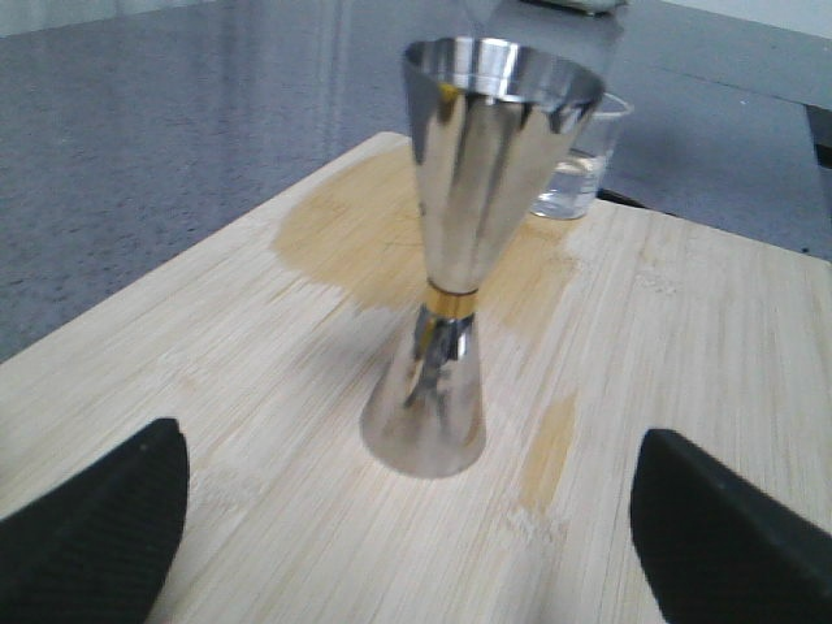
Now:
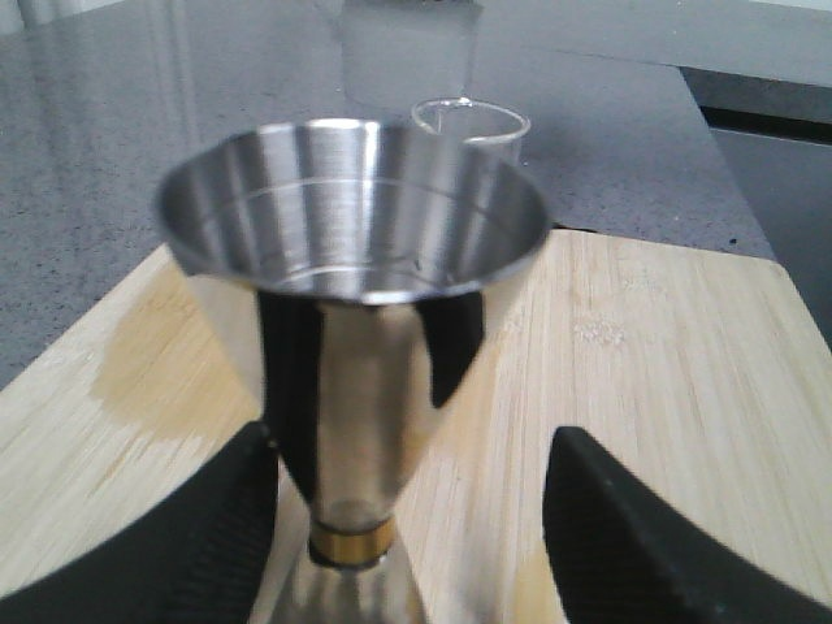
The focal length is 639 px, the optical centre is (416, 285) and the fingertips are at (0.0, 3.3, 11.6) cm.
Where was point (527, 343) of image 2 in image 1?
[593, 280]
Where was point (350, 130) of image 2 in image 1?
[502, 47]
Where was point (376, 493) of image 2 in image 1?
[471, 255]
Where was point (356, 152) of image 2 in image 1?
[502, 61]
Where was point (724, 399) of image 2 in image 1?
[748, 344]
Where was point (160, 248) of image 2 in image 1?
[322, 168]
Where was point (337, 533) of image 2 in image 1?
[439, 291]
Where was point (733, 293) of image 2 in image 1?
[785, 278]
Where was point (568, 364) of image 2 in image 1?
[624, 298]
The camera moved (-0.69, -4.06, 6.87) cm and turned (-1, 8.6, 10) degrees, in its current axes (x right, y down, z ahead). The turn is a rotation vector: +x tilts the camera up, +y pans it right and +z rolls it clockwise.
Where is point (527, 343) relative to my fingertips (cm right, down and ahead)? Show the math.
Match in image 1: (593, 280)
Lens distortion: small
Corrected for the turn = (593, 280) rotated by (1, -8.6, -10) degrees = (489, 248)
Parallax in y = 248 - 343 = -95 px
Pixels from centre = 248 - 285 = -37 px
Depth = (focal length * move down - pixels from centre * move ahead) / parallax = (639 * (-4.06) - (-37) * 6.87) / (-95) = (-2594.34 - (-254.19)) / (-95) = -2340.15 / (-95) = 24.6 cm
Right of the camera = (x - centre x) * depth / focal length = (527 - 416) * 24.6 / 639 = 4.3 cm
Down from the camera = (y - centre y) * depth / focal length = (343 - 285) * 24.6 / 639 = 2.2 cm
Offset = (right, down, depth) - fingertips = (4.3, 2.2, 24.6) - (0.0, 3.3, 11.6) = (4.3, -1.1, 13.0) cm
Between the fingers? no
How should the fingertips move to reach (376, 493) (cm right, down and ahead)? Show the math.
Match in image 1: (471, 255)
Lens distortion: small
Corrected for the turn = (471, 255) rotated by (1, -8.6, -10) degrees = (368, 243)
Parallax in y = 243 - 493 = -250 px
Pixels from centre = 243 - 285 = -42 px
Depth = (focal length * move down - pixels from centre * move ahead) / parallax = (639 * (-4.06) - (-42) * 6.87) / (-250) = (-2594.34 - (-288.54)) / (-250) = -2305.8 / (-250) = 9.2 cm
Right of the camera = (x - centre x) * depth / focal length = (376 - 416) * 9.2 / 639 = -0.6 cm
Down from the camera = (y - centre y) * depth / focal length = (493 - 285) * 9.2 / 639 = 3.0 cm
Offset = (right, down, depth) - fingertips = (-0.6, 3.0, 9.2) - (0.0, 3.3, 11.6) = (-0.6, -0.3, -2.4) cm
Between the fingers? maybe
